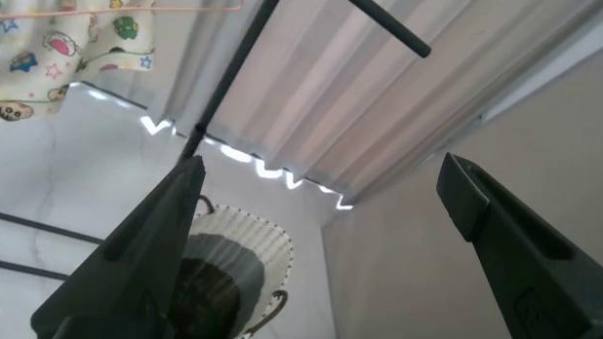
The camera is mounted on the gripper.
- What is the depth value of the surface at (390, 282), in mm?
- About 1326 mm.
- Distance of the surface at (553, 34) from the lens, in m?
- About 1.178 m.
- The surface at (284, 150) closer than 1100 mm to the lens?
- No.
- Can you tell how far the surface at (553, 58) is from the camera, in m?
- About 1.225 m.
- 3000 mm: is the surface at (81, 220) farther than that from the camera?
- No.
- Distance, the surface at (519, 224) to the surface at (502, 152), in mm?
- About 1239 mm.
